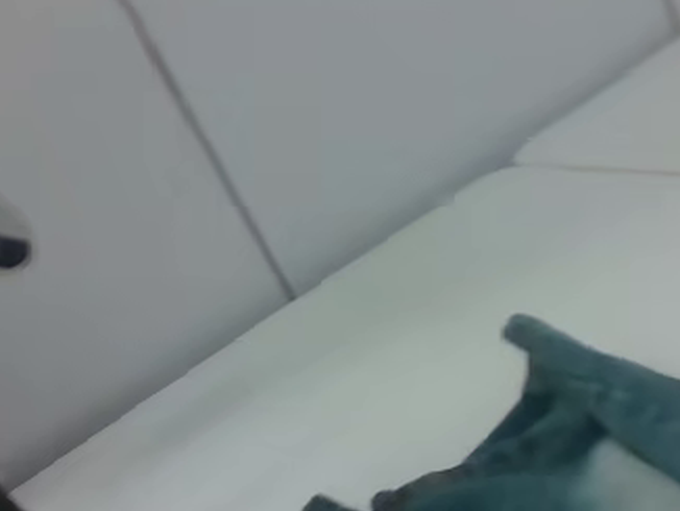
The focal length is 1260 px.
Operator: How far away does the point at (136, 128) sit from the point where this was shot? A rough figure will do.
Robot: approximately 89 centimetres
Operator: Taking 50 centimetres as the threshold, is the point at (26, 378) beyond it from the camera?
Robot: yes
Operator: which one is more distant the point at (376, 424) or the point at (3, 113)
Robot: the point at (3, 113)
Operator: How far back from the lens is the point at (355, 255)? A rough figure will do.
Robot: approximately 98 centimetres
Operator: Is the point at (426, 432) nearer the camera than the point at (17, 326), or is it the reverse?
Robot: the point at (426, 432)
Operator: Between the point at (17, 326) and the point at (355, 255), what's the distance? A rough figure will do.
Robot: approximately 26 centimetres
